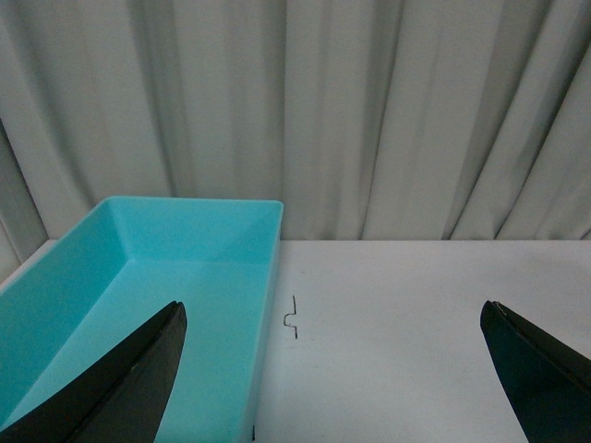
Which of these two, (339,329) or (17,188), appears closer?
(339,329)

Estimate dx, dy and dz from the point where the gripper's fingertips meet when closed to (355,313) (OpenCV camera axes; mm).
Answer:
(66, 86, 357)

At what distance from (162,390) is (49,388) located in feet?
1.213

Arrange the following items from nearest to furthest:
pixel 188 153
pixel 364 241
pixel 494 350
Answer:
pixel 494 350, pixel 188 153, pixel 364 241

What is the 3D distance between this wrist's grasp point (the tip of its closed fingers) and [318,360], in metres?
0.323

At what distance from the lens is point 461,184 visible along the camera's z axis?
0.541 metres

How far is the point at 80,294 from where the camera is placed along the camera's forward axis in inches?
17.23

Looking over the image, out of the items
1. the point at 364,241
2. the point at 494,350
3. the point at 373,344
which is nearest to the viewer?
the point at 494,350

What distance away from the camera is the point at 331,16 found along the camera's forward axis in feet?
1.350

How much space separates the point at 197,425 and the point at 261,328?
11.4 centimetres

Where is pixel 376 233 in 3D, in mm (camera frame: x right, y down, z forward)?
(129, 10, 589)

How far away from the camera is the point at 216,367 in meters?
0.384

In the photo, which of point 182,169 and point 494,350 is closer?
point 494,350

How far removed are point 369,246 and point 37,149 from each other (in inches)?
19.51

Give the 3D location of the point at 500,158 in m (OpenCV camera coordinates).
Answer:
(0.286, -0.095, 0.508)

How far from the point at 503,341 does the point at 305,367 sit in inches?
12.81

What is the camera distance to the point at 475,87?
1.470ft

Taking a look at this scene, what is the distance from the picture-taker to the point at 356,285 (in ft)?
1.647

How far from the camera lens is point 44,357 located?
1.247 feet

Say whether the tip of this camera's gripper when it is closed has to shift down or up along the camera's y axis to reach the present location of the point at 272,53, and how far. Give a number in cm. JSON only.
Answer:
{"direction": "up", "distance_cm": 23.2}

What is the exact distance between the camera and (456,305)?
47.7 centimetres

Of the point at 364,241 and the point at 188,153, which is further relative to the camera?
the point at 364,241

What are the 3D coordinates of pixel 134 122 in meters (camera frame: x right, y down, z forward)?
(-0.207, -0.135, 0.473)

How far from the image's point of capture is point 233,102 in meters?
0.468

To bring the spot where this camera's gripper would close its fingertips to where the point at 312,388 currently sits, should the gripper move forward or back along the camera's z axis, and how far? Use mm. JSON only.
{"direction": "forward", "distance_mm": 270}

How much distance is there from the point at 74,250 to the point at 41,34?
0.846 feet

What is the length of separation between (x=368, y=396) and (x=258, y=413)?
11.0 centimetres
